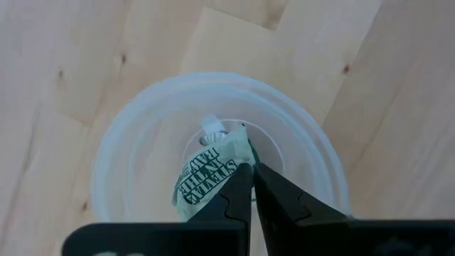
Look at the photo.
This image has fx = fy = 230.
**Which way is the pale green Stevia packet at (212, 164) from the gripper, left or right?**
Left.

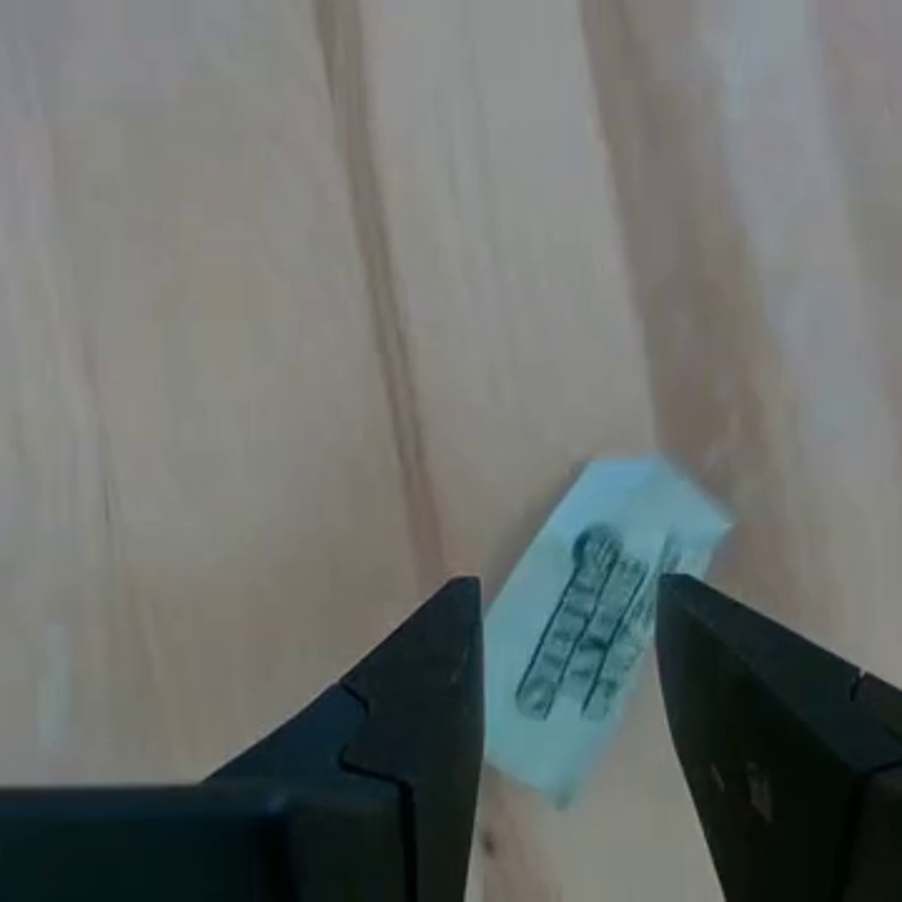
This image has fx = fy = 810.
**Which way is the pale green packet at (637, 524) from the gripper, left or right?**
Right.

